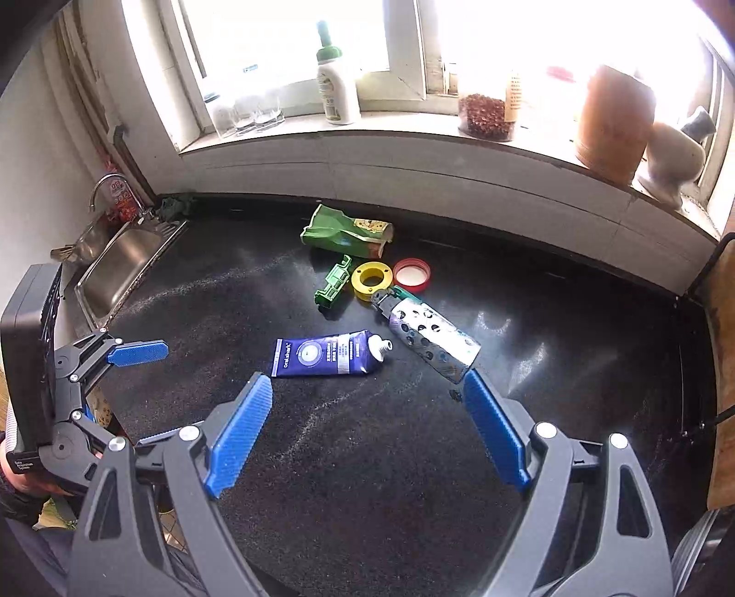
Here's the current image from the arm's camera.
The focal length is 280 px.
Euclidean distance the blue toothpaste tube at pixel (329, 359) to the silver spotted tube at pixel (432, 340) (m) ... 0.121
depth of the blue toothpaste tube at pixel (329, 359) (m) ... 0.323
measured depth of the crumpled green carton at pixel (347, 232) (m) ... 0.404
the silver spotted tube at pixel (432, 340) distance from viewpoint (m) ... 0.304
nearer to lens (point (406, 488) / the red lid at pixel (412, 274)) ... point (406, 488)
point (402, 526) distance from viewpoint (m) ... 0.212
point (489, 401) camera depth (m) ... 0.088
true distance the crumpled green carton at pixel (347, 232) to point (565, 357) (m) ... 0.347
